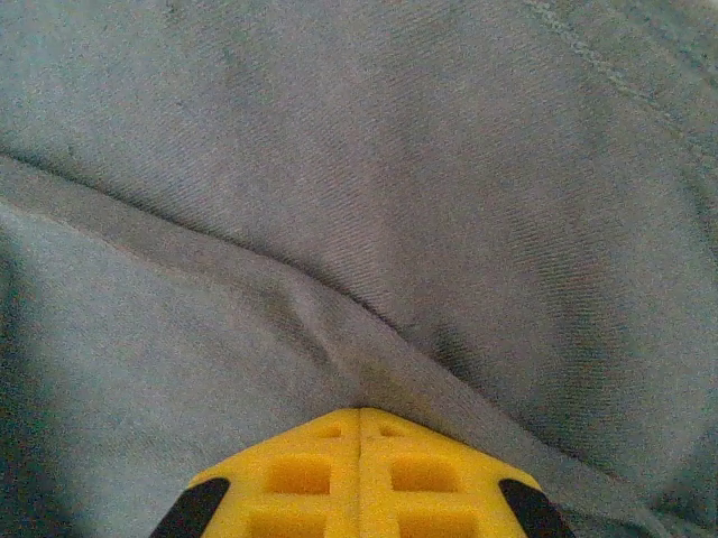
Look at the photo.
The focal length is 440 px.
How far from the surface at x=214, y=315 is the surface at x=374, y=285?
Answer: Around 0.033 m.
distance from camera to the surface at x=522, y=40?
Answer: Around 0.073 m.
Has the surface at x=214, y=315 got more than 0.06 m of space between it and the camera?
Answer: Yes.
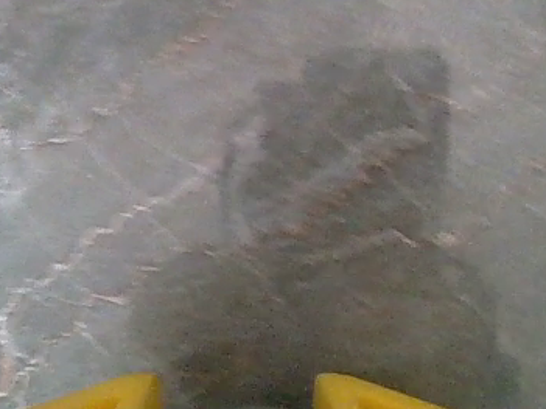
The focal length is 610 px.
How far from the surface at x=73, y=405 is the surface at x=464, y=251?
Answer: Around 0.059 m.
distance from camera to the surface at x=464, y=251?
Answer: Around 0.093 m.
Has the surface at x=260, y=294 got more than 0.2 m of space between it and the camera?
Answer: No.
